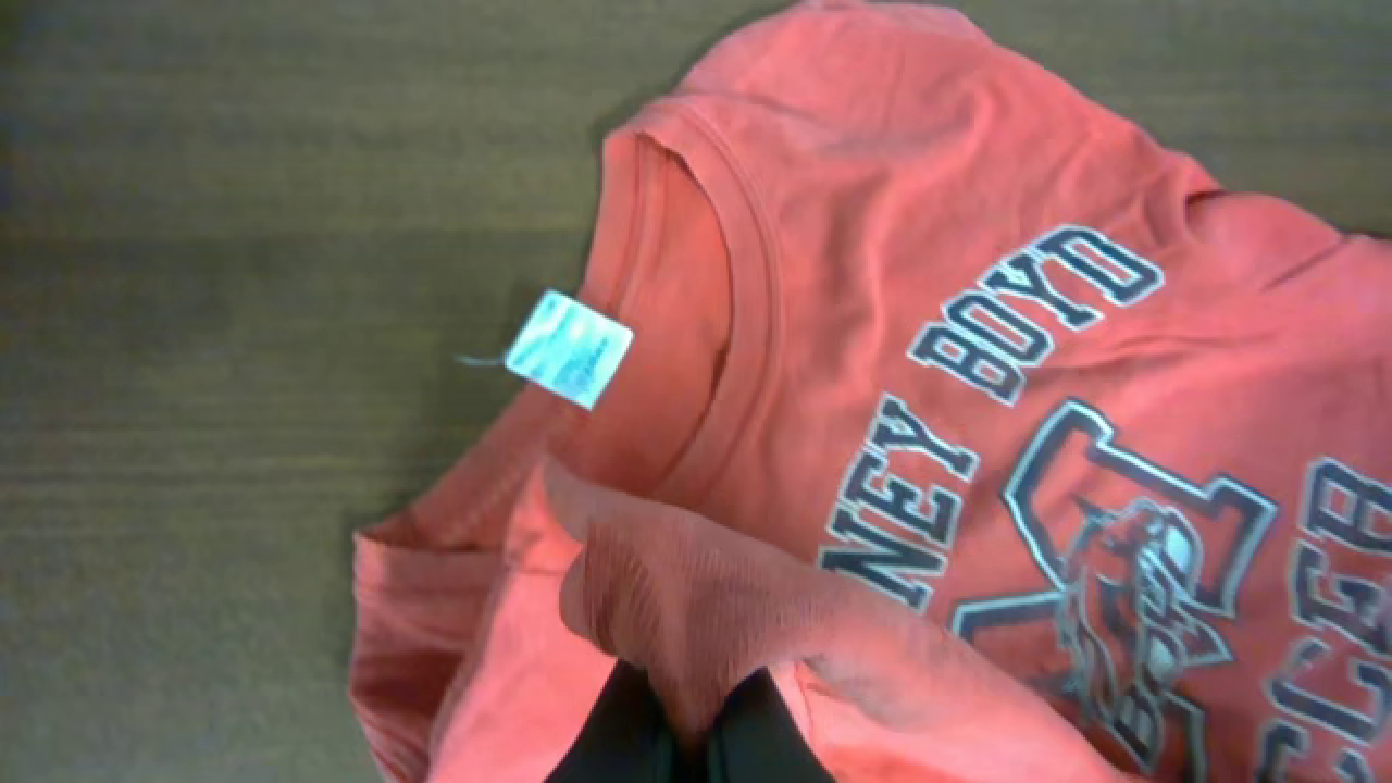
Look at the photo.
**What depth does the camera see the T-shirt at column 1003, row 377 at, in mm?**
281 millimeters

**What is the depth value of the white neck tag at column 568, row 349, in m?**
0.255 meters

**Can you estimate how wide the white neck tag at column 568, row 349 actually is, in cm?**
3.6 centimeters

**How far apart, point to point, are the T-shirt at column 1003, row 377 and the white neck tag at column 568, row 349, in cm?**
17.1 centimeters

